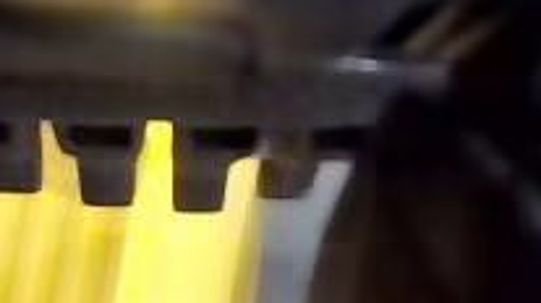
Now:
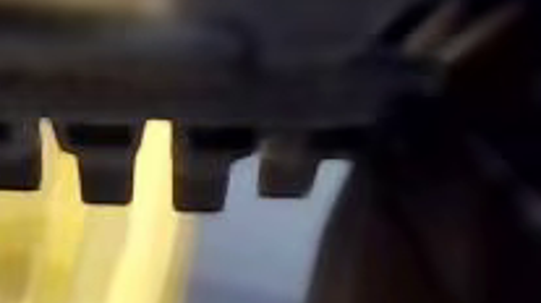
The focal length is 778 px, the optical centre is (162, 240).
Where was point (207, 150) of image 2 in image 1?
on the gripper
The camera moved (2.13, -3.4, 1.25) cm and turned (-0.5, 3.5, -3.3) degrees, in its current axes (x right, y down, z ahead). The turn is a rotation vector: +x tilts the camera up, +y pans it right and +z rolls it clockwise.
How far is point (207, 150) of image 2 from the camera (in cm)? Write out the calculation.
In image 1: it moves with the camera, so can't triangulate
Depth ≈ 11.0 cm
